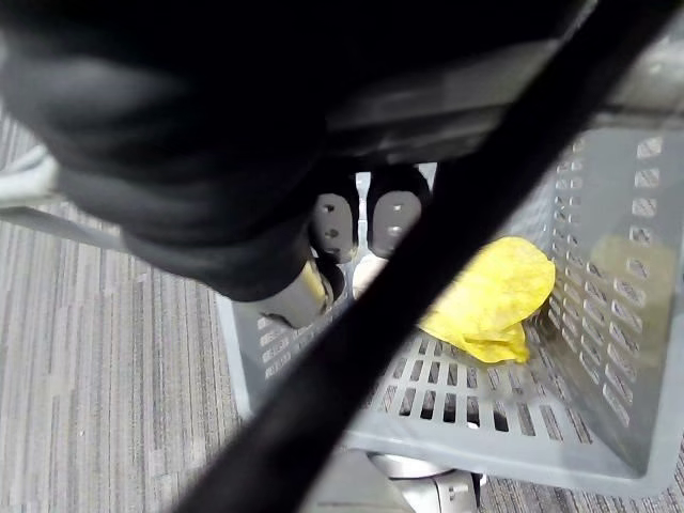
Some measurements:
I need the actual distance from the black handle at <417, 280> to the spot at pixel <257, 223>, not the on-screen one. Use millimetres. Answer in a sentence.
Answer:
The real-world distance between the black handle at <417, 280> and the spot at pixel <257, 223> is approximately 48 millimetres.
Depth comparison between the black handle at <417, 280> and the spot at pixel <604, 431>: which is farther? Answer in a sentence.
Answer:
Comparing how far the black handle at <417, 280> and the spot at pixel <604, 431> are from the camera, the farther is the spot at pixel <604, 431>.
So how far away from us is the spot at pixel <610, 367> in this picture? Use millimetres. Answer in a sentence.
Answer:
The distance from the camera to the spot at pixel <610, 367> is 193 millimetres.
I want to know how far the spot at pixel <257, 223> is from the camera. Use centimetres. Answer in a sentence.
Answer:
The range from the camera to the spot at pixel <257, 223> is 6.5 centimetres.
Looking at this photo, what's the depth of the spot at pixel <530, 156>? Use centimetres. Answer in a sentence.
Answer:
In camera coordinates, the spot at pixel <530, 156> has a depth of 7.4 centimetres.
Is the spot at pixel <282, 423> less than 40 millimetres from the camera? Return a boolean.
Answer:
False
